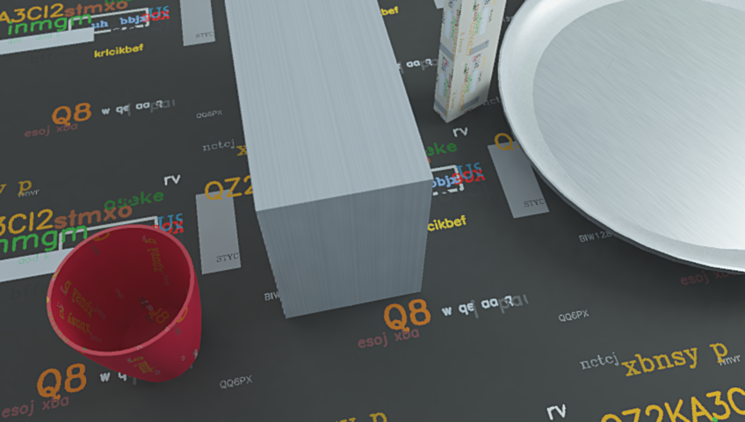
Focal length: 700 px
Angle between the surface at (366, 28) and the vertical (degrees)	90
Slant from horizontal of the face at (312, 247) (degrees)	90
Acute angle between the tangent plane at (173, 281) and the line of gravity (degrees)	11
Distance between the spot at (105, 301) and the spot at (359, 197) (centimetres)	15
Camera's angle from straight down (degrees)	32
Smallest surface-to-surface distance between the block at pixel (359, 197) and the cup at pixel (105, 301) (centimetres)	3
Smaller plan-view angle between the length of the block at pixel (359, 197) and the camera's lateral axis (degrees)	78
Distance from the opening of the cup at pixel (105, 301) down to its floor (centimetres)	7
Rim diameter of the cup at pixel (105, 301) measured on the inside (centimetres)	6
